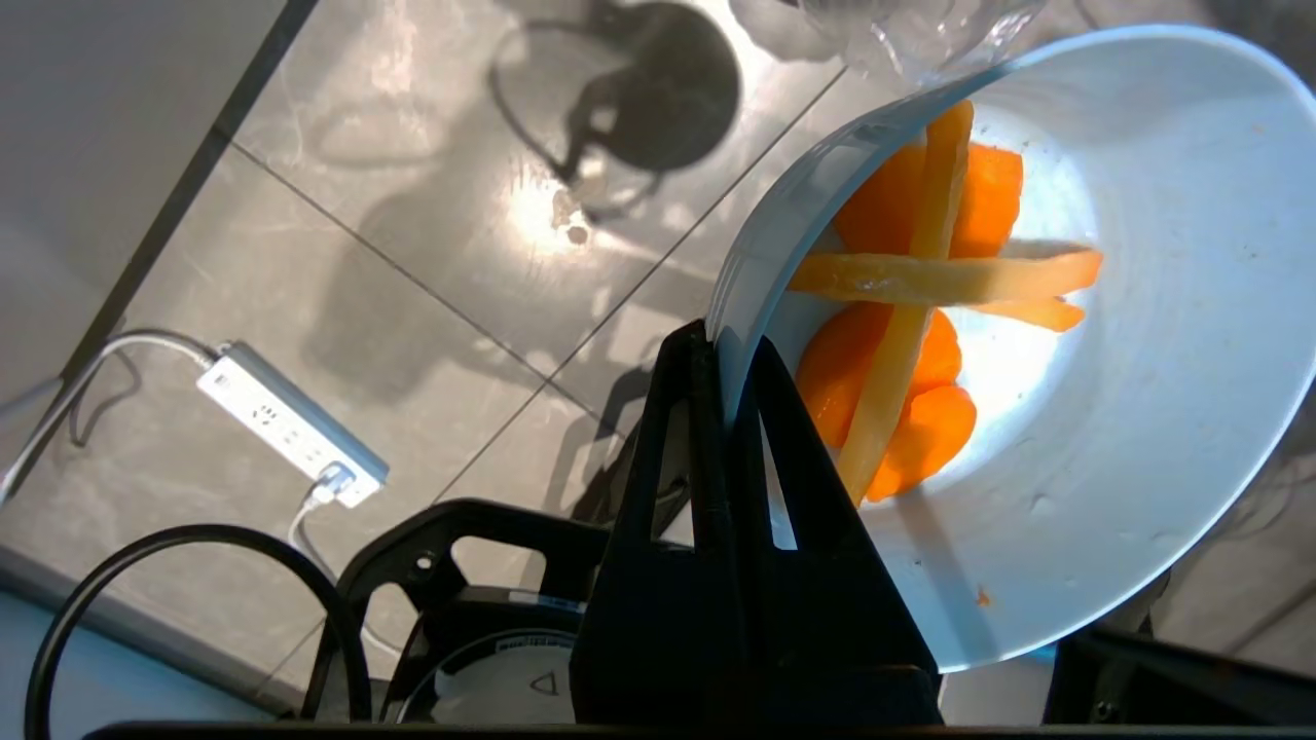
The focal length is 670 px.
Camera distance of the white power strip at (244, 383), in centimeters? 67.6 cm.
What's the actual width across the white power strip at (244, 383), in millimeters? 65 mm, roughly.
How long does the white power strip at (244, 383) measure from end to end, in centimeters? I'd put the white power strip at (244, 383) at 20.7 cm.
